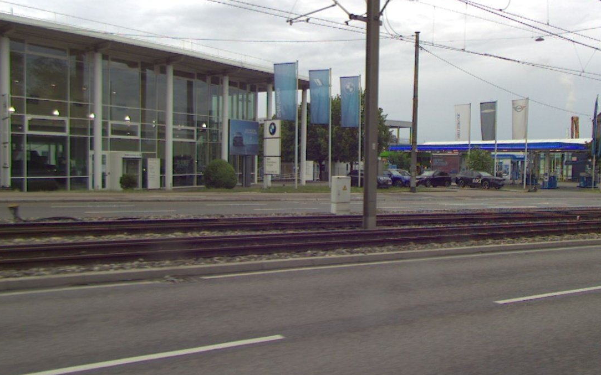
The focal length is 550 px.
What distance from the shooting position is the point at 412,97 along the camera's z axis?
39.6 metres

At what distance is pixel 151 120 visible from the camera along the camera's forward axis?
3869cm

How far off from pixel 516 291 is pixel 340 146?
60.6 m

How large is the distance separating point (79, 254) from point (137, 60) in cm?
3067

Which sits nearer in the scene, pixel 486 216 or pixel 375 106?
pixel 375 106

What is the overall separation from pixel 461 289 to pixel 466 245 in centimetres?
429

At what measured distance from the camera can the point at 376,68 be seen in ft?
46.9

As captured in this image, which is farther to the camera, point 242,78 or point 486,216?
point 242,78

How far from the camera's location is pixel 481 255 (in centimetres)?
1067

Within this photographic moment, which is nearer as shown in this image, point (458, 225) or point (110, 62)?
point (458, 225)

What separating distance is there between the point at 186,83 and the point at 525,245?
35690 mm

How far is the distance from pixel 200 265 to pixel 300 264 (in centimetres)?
173

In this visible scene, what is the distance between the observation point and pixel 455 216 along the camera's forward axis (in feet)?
58.7

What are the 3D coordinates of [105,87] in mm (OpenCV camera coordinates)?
(-12538, -6229, 35776)

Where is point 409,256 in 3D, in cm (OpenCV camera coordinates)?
(211, 127, 1044)

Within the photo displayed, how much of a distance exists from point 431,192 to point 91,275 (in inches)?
1282

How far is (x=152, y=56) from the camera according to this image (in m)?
38.1

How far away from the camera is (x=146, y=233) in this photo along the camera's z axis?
12.0 metres

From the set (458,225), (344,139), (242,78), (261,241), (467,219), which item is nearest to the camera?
(261,241)

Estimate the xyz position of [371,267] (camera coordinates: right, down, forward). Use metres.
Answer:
(1.19, 1.28, 9.10)

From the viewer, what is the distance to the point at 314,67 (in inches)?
1491

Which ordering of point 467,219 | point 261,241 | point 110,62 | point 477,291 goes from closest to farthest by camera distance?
point 477,291 < point 261,241 < point 467,219 < point 110,62

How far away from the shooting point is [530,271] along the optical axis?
347 inches
